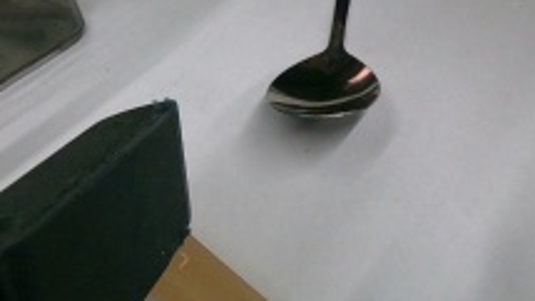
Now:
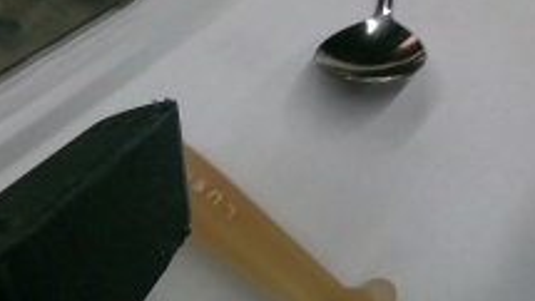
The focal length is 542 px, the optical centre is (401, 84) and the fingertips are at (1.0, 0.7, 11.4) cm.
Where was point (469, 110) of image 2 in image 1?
[424, 141]
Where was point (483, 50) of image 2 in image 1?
[437, 80]
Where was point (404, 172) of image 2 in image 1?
[361, 208]
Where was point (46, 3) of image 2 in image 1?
out of view
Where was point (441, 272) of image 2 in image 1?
out of view
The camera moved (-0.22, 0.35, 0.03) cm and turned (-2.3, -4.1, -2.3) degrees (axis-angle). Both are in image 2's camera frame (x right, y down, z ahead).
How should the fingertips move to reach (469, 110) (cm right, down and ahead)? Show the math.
Same point in image 1: (424, 141)
Lens distortion: small
With the camera's turn undone = (424, 141) rotated by (2.3, 4.1, 2.3) degrees = (461, 121)
Disparity in y = 121 - 110 = 11 px
Pixels from centre = 121 - 84 = 37 px
Depth = (focal length · move down - pixels from centre · move ahead) / disparity = (542 · 0.35 - 37 · 0.03) / 11 = (189.7 - 1.11) / 11 = 188.59 / 11 = 17.1 cm
Right of the camera = (x - centre x) · depth / focal length = (469 - 401) · 17.1 / 542 = 2.1 cm
Down from the camera = (y - centre y) · depth / focal length = (110 - 84) · 17.1 / 542 = 0.8 cm
Offset = (right, down, depth) - fingertips = (2.1, 0.8, 17.1) - (1.0, 0.7, 11.4) = (1.1, 0.1, 5.7) cm
If I closed now, would that point be between the fingertips? no
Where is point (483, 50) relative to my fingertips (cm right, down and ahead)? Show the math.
Same point in image 1: (437, 80)
Lens distortion: small
With the camera's turn undone = (437, 80) rotated by (2.3, 4.1, 2.3) degrees = (477, 60)
Disparity in y = 60 - 50 = 10 px
Pixels from centre = 60 - 84 = -24 px
Depth = (focal length · move down - pixels from centre · move ahead) / disparity = (542 · 0.35 - (-24) · 0.03) / 10 = (189.7 - (-0.72)) / 10 = 190.42 / 10 = 19.0 cm
Right of the camera = (x - centre x) · depth / focal length = (483 - 401) · 19.0 / 542 = 2.9 cm
Down from the camera = (y - centre y) · depth / focal length = (50 - 84) · 19.0 / 542 = -1.2 cm
Offset = (right, down, depth) - fingertips = (2.9, -1.2, 19.0) - (1.0, 0.7, 11.4) = (1.9, -1.9, 7.6) cm
If I closed now, would that point be between the fingertips? no
